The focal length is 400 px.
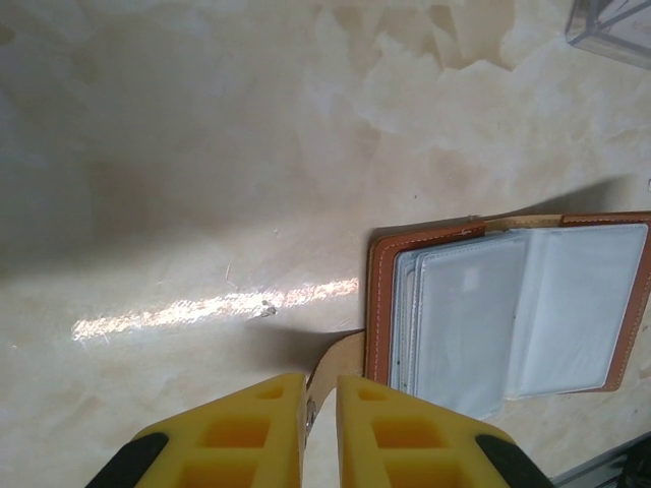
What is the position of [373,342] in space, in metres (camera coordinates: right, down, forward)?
(0.023, 0.039, 0.166)

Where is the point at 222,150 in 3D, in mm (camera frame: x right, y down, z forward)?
(-29, -29, 122)

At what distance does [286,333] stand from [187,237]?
54 millimetres

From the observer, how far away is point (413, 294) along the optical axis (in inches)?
6.41

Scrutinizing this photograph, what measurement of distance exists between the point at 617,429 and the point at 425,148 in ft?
1.016

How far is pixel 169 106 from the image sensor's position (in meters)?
0.112

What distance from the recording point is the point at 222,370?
146 millimetres

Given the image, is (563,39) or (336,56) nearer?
(336,56)

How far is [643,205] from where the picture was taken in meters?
0.227

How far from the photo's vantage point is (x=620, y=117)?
19.5 cm

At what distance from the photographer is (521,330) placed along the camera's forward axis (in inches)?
7.64

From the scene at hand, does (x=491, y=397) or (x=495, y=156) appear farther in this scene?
(x=491, y=397)

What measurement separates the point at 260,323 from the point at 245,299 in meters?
0.012

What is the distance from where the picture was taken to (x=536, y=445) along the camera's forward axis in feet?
0.867

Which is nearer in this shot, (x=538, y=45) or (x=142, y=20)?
(x=142, y=20)

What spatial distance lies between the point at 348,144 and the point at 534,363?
0.153m

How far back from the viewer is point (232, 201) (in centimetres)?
12.8
